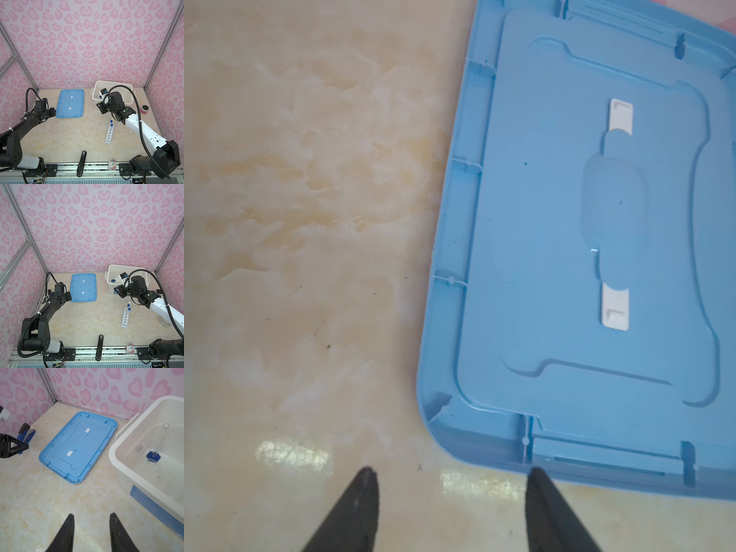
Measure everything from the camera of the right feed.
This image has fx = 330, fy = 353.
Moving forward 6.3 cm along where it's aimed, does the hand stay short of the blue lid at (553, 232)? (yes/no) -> yes
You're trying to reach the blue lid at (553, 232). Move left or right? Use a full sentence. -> To line up with the blue lid at (553, 232), the gripper must shift right.
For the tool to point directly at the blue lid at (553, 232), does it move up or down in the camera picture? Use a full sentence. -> In this camera frame, the fingers aim at the blue lid at (553, 232) once they move up.
